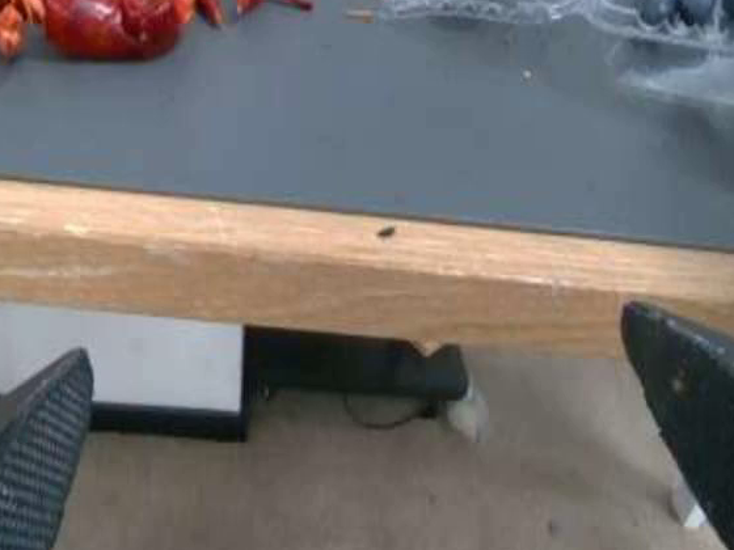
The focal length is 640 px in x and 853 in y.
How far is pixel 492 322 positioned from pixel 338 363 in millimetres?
1046

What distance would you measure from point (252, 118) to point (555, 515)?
1.055 metres

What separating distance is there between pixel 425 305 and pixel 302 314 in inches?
1.48

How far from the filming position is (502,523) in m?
1.126

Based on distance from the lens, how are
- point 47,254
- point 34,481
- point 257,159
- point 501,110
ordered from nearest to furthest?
point 34,481 → point 47,254 → point 257,159 → point 501,110

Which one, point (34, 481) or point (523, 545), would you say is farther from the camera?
point (523, 545)

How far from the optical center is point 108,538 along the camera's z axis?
3.148 feet

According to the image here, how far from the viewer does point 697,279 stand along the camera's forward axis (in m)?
0.211

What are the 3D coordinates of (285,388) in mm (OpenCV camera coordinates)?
(-164, 170, 1256)

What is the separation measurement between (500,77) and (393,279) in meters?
0.141

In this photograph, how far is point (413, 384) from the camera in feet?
4.036

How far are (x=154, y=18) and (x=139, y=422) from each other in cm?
93.8

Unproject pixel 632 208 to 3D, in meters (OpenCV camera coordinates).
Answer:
(0.092, -0.017, 0.235)

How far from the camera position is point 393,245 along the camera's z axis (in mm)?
198

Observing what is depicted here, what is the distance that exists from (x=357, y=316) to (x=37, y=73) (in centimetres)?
14.9

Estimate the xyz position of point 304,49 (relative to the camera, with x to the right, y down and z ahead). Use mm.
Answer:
(-29, -78, 294)

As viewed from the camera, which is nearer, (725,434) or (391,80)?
(725,434)

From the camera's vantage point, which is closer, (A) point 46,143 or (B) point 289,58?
(A) point 46,143

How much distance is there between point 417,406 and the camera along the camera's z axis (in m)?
1.280

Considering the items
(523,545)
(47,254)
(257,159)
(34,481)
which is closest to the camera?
(34,481)

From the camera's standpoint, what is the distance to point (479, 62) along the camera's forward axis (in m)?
0.314

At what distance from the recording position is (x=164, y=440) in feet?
3.652

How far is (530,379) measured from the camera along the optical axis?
4.561ft
